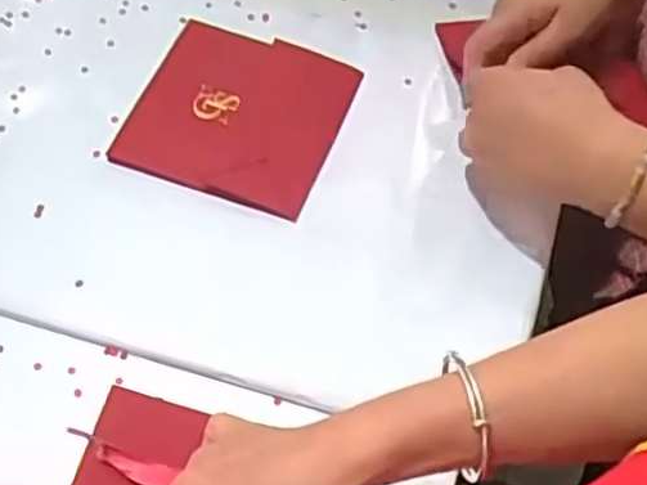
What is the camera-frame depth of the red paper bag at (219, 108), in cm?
56.6
